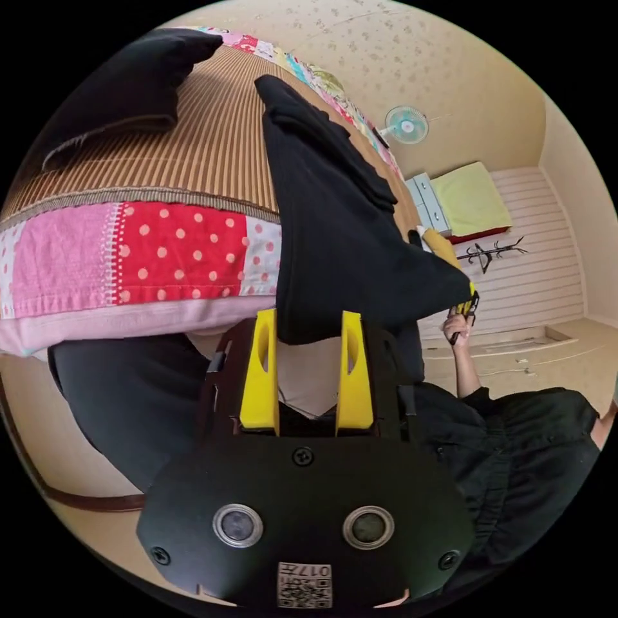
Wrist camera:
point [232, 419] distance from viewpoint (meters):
0.060
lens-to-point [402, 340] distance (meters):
0.480
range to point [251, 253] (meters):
0.159
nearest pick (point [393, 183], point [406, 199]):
point [393, 183]
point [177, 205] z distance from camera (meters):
0.104
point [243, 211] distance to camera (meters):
0.144
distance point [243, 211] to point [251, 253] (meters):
0.040
